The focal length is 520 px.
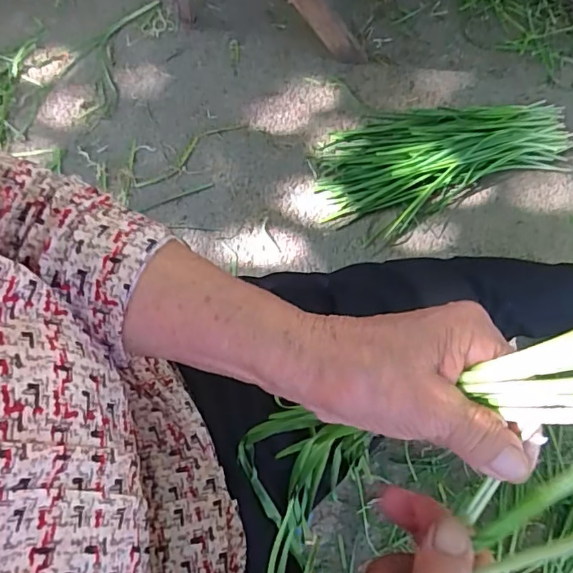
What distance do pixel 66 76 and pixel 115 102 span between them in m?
0.108

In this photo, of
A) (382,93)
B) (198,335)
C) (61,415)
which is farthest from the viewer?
(382,93)

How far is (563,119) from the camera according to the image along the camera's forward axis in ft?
2.790

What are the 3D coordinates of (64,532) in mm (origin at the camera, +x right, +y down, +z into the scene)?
(-89, 99, 215)

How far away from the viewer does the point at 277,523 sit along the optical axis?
0.368 m

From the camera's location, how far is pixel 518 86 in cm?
91.1

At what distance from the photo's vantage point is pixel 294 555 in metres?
0.369

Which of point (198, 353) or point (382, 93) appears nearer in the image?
point (198, 353)

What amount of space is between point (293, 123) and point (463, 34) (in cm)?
36.4

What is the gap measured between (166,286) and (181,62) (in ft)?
2.748

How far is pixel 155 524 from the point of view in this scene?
10.78 inches

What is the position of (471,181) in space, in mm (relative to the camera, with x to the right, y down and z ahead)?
(309, -175, 849)

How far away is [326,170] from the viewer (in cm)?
88.3

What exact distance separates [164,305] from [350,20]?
0.904 m

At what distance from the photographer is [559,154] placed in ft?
2.786

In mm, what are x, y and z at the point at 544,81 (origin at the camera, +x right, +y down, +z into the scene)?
(465, -369, 910)

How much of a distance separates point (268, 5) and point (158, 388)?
907 millimetres

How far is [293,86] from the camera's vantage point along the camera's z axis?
3.084 feet

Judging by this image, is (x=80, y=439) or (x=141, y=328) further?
(x=141, y=328)

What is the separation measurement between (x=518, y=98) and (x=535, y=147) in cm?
12.2

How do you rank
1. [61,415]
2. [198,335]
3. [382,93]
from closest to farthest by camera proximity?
[61,415], [198,335], [382,93]

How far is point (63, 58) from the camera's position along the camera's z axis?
985mm

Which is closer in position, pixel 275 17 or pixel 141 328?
pixel 141 328
